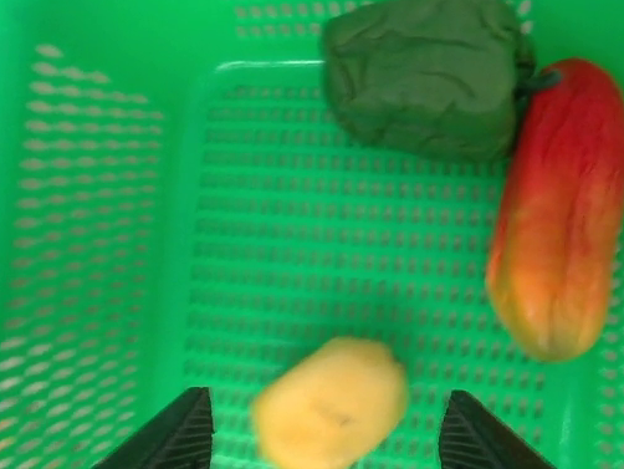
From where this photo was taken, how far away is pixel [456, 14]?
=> 17.8cm
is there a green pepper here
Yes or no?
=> yes
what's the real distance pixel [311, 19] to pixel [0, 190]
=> 14.3cm
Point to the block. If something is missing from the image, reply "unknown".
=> unknown
